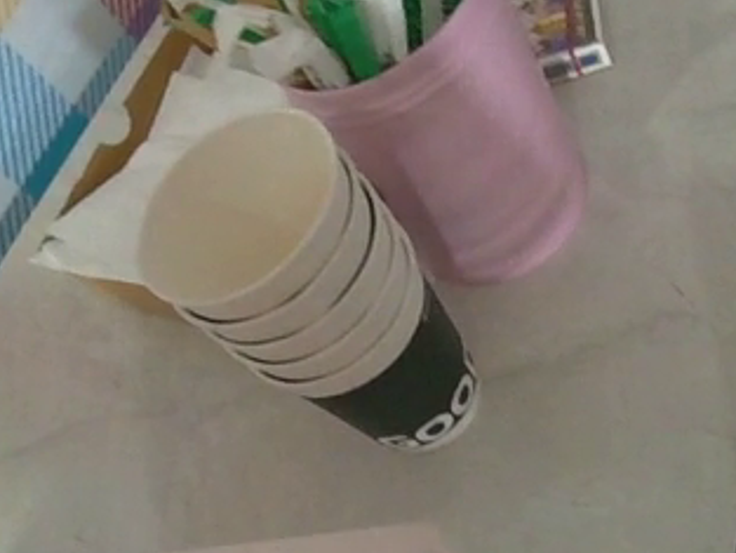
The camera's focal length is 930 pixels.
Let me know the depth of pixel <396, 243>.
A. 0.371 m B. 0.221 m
A
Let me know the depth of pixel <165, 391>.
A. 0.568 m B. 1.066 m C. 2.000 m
A
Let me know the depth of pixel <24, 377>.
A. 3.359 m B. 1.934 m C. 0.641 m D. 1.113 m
C
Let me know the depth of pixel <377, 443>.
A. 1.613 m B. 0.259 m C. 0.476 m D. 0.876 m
C
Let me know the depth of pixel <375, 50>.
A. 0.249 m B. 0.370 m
B
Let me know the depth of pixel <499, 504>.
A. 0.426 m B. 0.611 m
A
